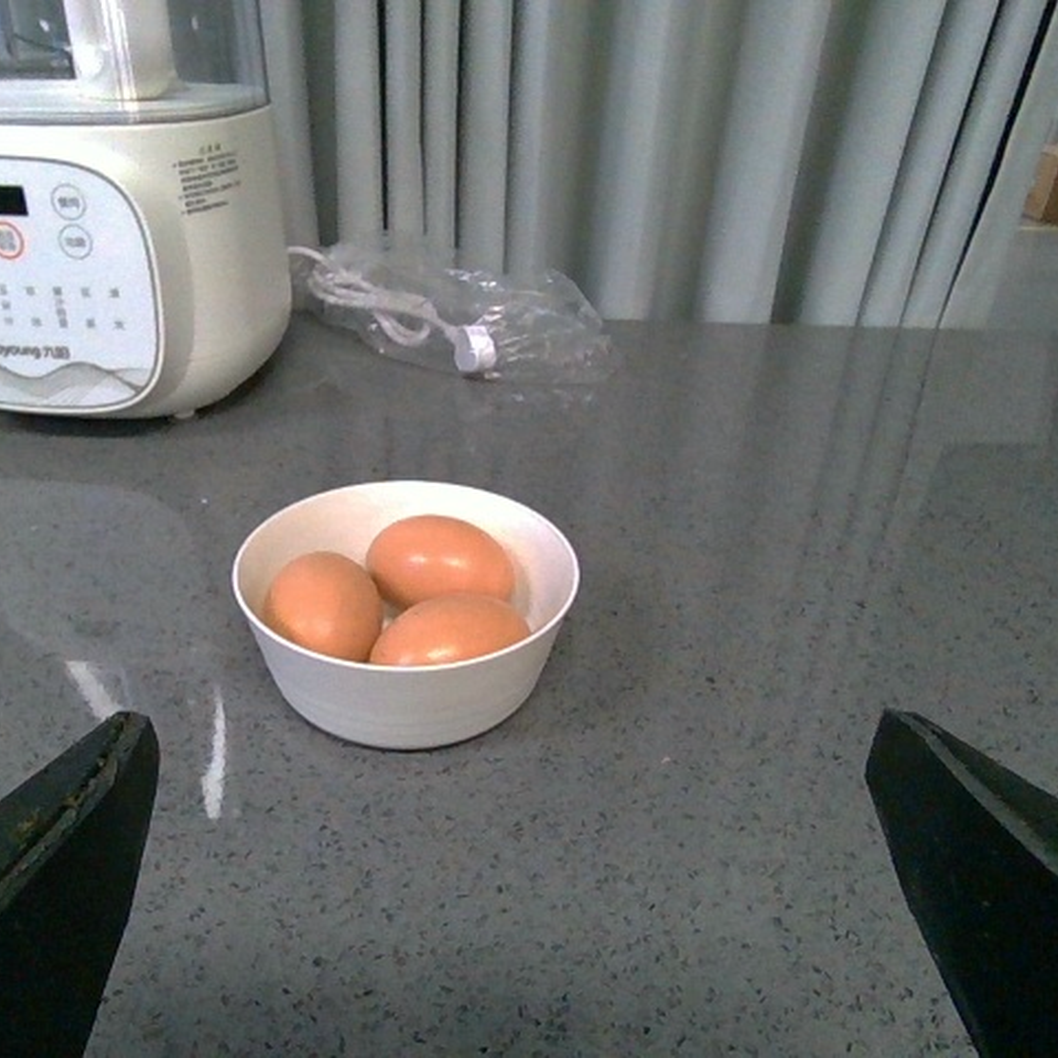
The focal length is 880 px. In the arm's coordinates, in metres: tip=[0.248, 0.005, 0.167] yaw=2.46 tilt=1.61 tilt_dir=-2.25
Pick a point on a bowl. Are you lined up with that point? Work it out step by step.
Bowl: pixel (382, 706)
Where the gripper would land if lowered straight down: below the image
Offset right in the image ≈ -0.024 m
Offset up in the image ≈ 0.134 m
Image right, in the arm's axes = (cos(yaw), sin(yaw)) = (cos(2.46), sin(2.46)) = (-0.777, 0.630)
Image up, in the arm's axes = (-sin(yaw), cos(yaw)) = (-0.630, -0.777)
Move = offset right × image right + offset up × image up = -0.024 × (-0.777, 0.630) + 0.134 × (-0.630, -0.777) = (-0.066, -0.119) m
Goal = tip + move = (0.248, 0.005) + (-0.066, -0.119) = (0.182, -0.114) m
Length of the move = √((-0.066)² + (-0.119)²) = 0.136 m
Lined up (within 0.02 m)? 0.136 ≥ 0.02, so no
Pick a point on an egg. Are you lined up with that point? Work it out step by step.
Egg: pixel (446, 629)
Where the gripper would land if lowered straight down: below the image
Offset right in the image ≈ -0.003 m
Offset up in the image ≈ 0.153 m
Image right, in the arm's axes = (cos(yaw), sin(yaw)) = (cos(2.46), sin(2.46)) = (-0.777, 0.630)
Image up, in the arm's axes = (-sin(yaw), cos(yaw)) = (-0.630, -0.777)
Move = offset right × image right + offset up × image up = -0.003 × (-0.777, 0.630) + 0.153 × (-0.630, -0.777) = (-0.094, -0.121) m
Goal = tip + move = (0.248, 0.005) + (-0.094, -0.121) = (0.154, -0.116) m
Length of the move = √((-0.094)² + (-0.121)²) = 0.153 m
Lined up (within 0.02 m)? 0.153 ≥ 0.02, so no
